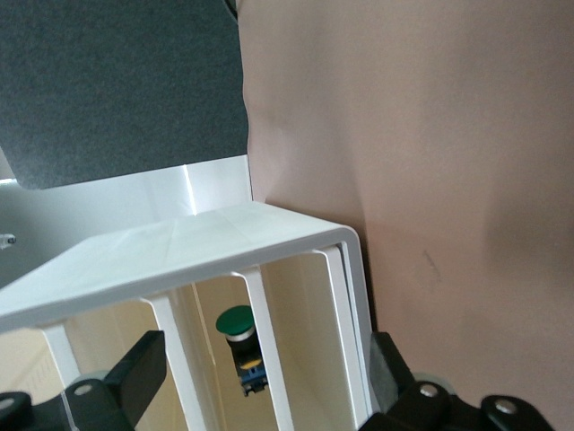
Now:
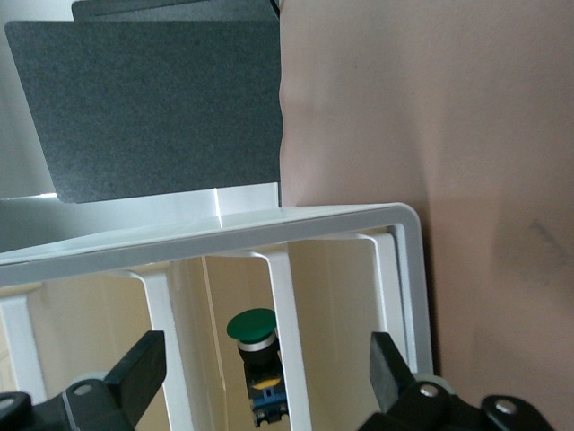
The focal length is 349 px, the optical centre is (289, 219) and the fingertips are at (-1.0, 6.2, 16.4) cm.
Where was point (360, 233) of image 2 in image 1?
[315, 249]
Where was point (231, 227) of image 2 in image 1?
[214, 257]
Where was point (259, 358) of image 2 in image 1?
[243, 345]
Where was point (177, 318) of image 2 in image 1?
[178, 325]
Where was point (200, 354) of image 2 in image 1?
[194, 343]
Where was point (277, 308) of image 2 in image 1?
[254, 311]
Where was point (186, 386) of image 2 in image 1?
[190, 372]
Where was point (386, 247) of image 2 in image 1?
[334, 258]
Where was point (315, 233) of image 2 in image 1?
[280, 254]
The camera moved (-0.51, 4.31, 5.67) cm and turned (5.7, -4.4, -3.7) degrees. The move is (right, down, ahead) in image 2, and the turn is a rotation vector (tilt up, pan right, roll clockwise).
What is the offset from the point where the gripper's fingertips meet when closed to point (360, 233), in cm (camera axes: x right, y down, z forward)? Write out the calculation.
Match in image 1: (315, 249)
Lens distortion: small
Corrected for the turn = (315, 249) rotated by (-5.7, 4.4, 3.7) degrees = (340, 287)
Parallax in y = 287 − 233 = 54 px
Pixels from centre = 287 − 219 = 68 px
Depth = (focal length × move down − pixels from centre × move ahead) ÷ parallax = (349 × 4.31 − 68 × 5.67) ÷ 54 = (1504.19 − 385.56) ÷ 54 = 1118.63 ÷ 54 = 20.7 cm
Right of the camera = (x − centre x) × depth ÷ focal length = (360 − 289) × 20.7 ÷ 349 = 4.2 cm
Down from the camera = (y − centre y) × depth ÷ focal length = (233 − 219) × 20.7 ÷ 349 = 0.8 cm
From the fingertips = (right, down, depth) − fingertips = (4.2, 0.8, 20.7) − (-1.0, 6.2, 16.4) = (5.2, -5.4, 4.3) cm
Would closing now pinch that exact spot? no
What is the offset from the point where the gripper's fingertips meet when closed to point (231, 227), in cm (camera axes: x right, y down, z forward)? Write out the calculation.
Match in image 1: (214, 257)
Lens distortion: small
Corrected for the turn = (214, 257) rotated by (-5.7, 4.4, 3.7) degrees = (237, 288)
Parallax in y = 288 − 227 = 61 px
Pixels from centre = 288 − 219 = 69 px
Depth = (focal length × move down − pixels from centre × move ahead) ÷ parallax = (349 × 4.31 − 69 × 5.67) ÷ 61 = (1504.19 − 391.23) ÷ 61 = 1112.96 ÷ 61 = 18.2 cm
Right of the camera = (x − centre x) × depth ÷ focal length = (231 − 289) × 18.2 ÷ 349 = -3.0 cm
Down from the camera = (y − centre y) × depth ÷ focal length = (227 − 219) × 18.2 ÷ 349 = 0.4 cm
From the fingertips = (right, down, depth) − fingertips = (-3.0, 0.4, 18.2) − (-1.0, 6.2, 16.4) = (-2.0, -5.8, 1.8) cm
Would closing now pinch that exact spot? no
